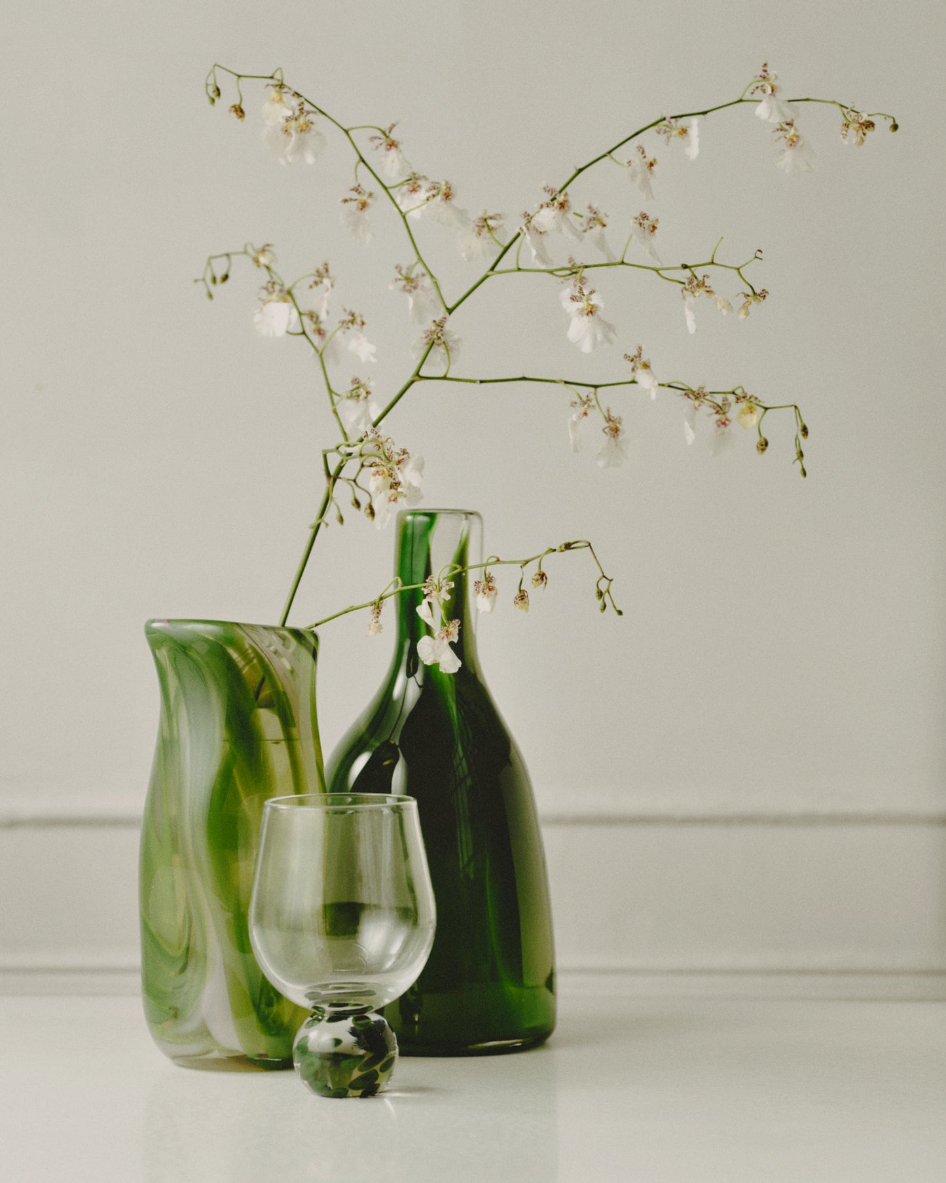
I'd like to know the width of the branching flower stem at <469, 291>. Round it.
Looks like 13 inches.
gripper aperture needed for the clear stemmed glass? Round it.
3 inches, roughly.
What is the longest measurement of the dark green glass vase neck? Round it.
Maybe 3 inches.
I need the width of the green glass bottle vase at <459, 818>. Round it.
Something like 4 inches.
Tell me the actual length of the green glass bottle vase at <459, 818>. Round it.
About 10 inches.
